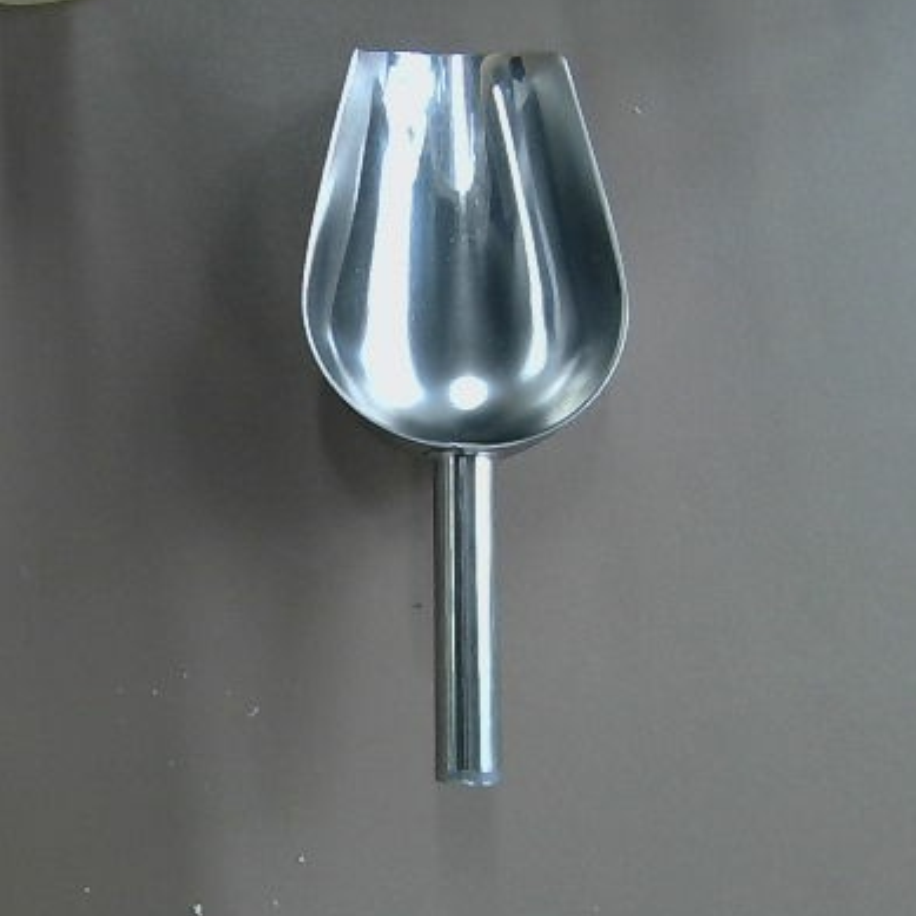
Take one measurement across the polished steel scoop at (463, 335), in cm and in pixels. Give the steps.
Real size ≈ 23.4 cm
Edge pixels: (452, 780), (471, 55)
Size in the image = sqrt((471 - 452)^2 + (780 - 55)^2) = 725 px
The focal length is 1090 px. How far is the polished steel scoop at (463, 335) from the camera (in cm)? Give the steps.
Distance from the camera = focal length * real size / size in the image = 1090 * 23.4 / 725 = 35.2 cm
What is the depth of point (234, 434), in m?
0.36
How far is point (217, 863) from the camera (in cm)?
35.4
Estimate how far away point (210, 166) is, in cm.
37.3
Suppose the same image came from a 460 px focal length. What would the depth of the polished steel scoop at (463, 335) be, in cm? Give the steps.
Distance from the camera = focal length * real size / size in the image = 460 * 23.4 / 725 = 14.8 cm
